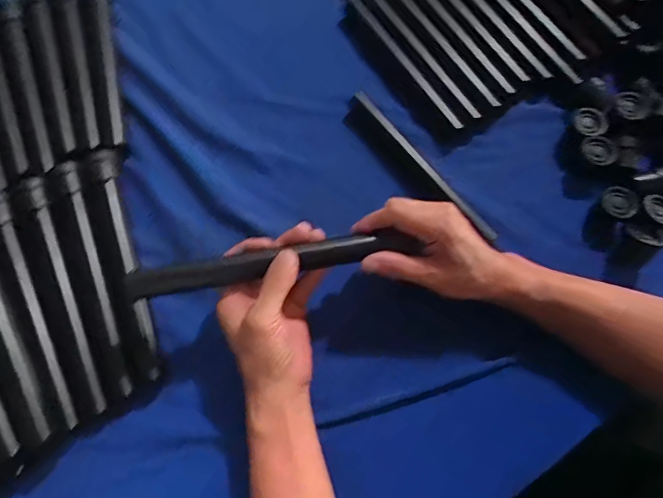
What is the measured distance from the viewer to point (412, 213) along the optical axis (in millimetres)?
379

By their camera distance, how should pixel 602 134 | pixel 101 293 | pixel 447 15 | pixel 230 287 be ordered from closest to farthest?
pixel 230 287 < pixel 101 293 < pixel 602 134 < pixel 447 15

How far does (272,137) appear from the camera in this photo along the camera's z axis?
0.51 m

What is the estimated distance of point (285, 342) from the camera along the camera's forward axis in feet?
1.20

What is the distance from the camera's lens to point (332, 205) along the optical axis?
0.49 meters

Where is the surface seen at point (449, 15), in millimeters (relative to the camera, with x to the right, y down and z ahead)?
(142, -282, 540)

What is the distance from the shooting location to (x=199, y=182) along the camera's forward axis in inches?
19.07

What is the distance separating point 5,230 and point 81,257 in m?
0.08

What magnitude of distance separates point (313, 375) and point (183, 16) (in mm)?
471

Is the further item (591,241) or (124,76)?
(124,76)

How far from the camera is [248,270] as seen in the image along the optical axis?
15.18 inches

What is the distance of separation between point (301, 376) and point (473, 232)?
195 mm

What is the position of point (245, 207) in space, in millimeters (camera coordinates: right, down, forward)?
(-92, -45, 477)

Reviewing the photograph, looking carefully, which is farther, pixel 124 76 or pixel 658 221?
pixel 124 76

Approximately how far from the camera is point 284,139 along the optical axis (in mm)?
509

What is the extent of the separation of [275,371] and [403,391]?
130mm

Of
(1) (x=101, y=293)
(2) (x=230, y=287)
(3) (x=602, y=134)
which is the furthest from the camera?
(3) (x=602, y=134)

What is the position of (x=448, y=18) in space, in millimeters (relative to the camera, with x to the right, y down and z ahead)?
(141, -278, 539)

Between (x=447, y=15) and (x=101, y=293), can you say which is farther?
(x=447, y=15)

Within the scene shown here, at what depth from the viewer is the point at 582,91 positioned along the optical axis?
0.50m

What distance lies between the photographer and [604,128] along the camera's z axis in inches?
19.08

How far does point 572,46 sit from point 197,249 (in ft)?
1.59

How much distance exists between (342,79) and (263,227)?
8.39 inches
